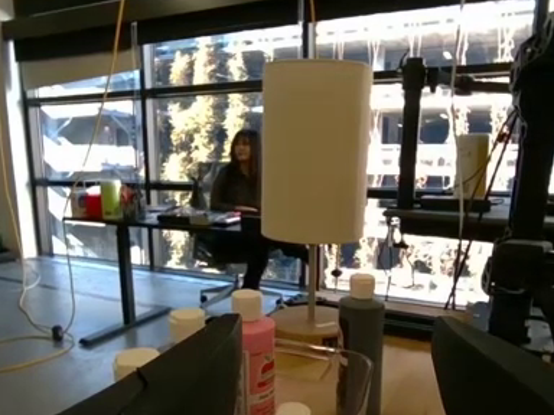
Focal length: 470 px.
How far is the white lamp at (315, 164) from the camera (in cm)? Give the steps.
Physical size ≈ 38.5 cm
Edges: (313, 335), (317, 59)
Apparent size = sqrt((317 - 313)^2 + (335 - 59)^2) = 276 px
Depth = focal length * physical size / apparent size = 470 * 38.5 / 276 = 65.6 cm
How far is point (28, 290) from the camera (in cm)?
382.0
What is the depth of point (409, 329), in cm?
76.9
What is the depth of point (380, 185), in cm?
326.9
